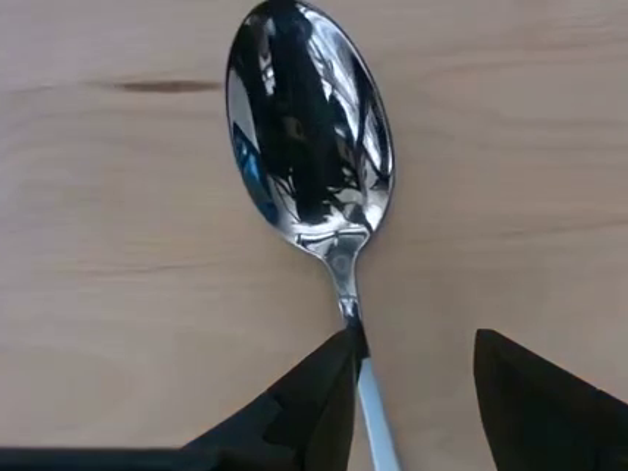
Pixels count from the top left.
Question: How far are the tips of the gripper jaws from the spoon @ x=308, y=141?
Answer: 53 mm

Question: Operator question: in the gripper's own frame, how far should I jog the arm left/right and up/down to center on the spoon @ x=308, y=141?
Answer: left: 22 mm and up: 46 mm

